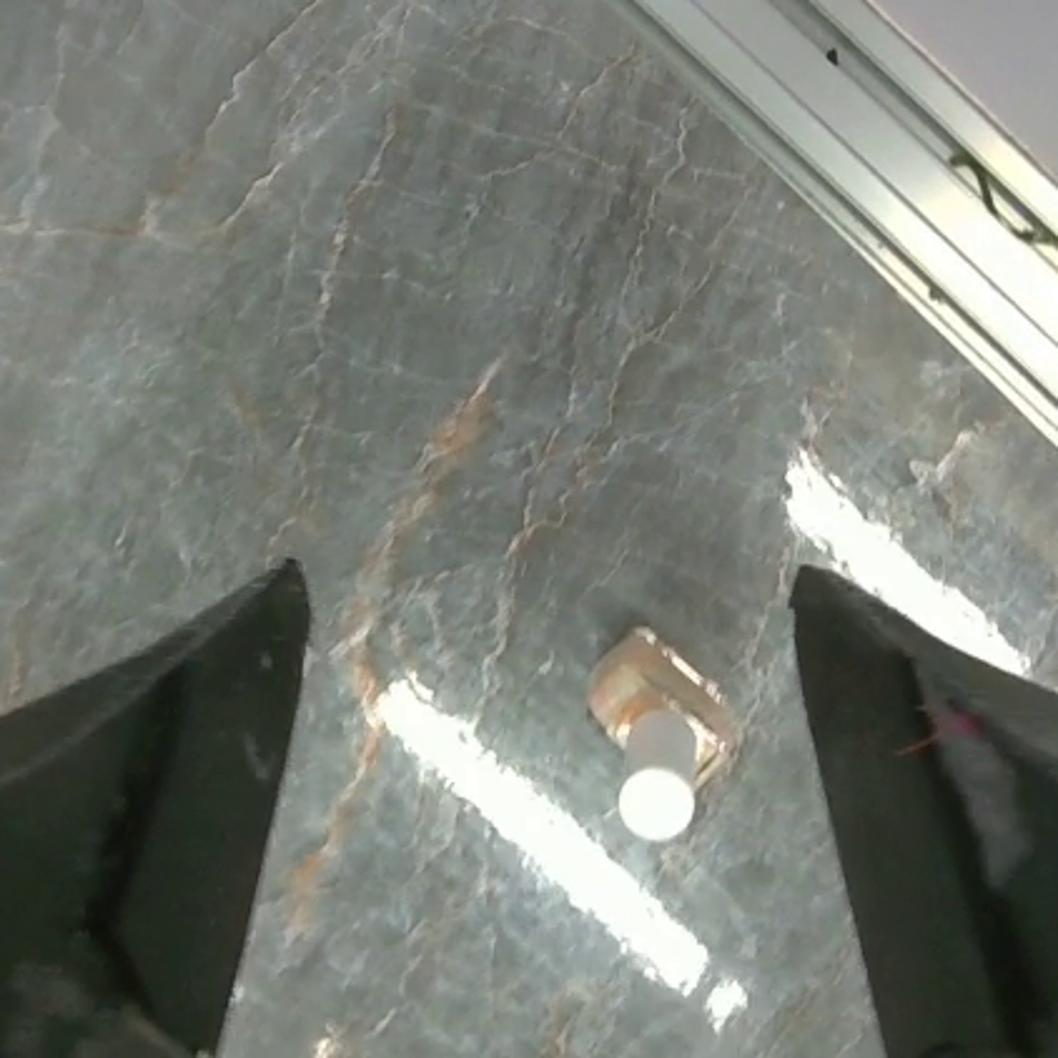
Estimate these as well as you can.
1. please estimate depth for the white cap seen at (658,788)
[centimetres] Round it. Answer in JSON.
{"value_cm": 20}
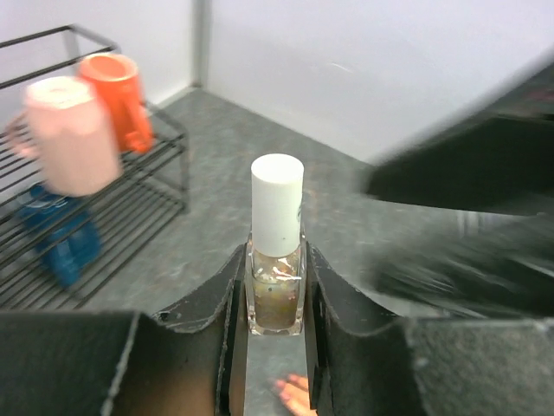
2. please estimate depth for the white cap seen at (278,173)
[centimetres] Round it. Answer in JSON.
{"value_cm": 10}
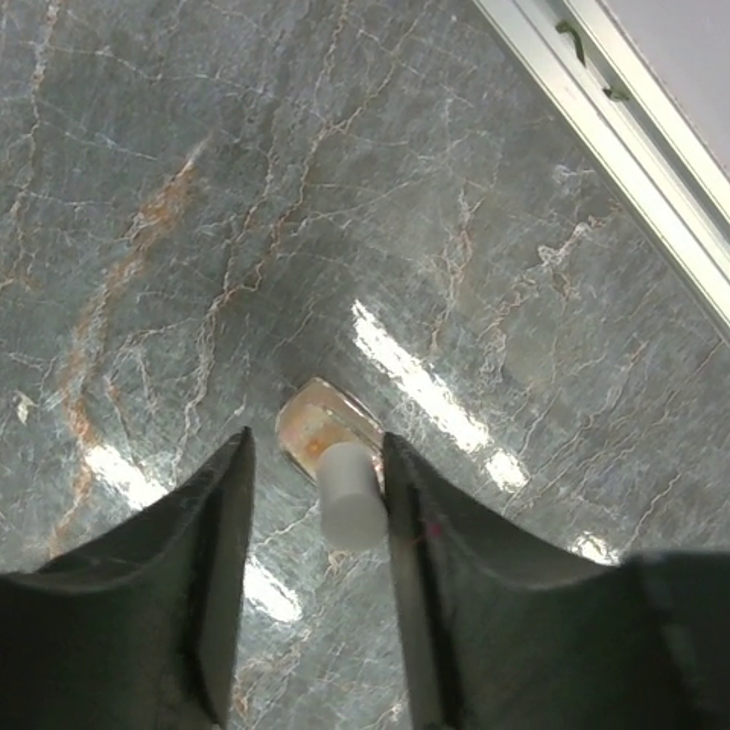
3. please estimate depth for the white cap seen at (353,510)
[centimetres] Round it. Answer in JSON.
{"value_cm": 13}
